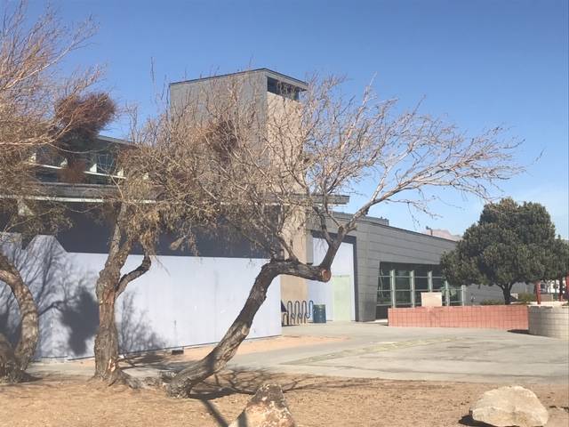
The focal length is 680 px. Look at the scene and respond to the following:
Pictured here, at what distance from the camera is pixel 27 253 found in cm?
1568

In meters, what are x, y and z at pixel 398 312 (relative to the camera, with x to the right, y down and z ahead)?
(4.92, 4.27, 29.17)

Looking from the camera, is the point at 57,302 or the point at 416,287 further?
the point at 416,287

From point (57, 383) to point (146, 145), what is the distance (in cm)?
417

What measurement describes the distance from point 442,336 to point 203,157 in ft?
49.0

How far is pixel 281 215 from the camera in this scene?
34.0ft

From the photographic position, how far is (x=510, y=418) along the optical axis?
338 inches

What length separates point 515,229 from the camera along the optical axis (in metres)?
31.3

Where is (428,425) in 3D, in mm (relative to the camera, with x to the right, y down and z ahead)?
(1890, 2792, 8914)

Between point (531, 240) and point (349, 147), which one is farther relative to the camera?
point (531, 240)

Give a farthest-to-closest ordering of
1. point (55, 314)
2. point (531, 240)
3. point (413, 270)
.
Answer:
point (413, 270) > point (531, 240) > point (55, 314)

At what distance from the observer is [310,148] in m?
10.1

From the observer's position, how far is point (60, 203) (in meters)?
14.1

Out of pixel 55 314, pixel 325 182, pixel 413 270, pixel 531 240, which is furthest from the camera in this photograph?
pixel 413 270

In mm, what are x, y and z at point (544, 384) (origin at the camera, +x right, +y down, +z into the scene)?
(4672, 3075, 12164)

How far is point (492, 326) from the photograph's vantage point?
88.9 feet

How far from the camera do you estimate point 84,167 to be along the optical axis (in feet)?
50.4

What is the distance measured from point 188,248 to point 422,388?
970 centimetres

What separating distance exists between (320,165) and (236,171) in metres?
1.37

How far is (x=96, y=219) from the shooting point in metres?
15.5

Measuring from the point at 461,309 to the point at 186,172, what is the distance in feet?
65.6

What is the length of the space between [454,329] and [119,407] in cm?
1997

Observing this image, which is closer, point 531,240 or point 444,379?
point 444,379
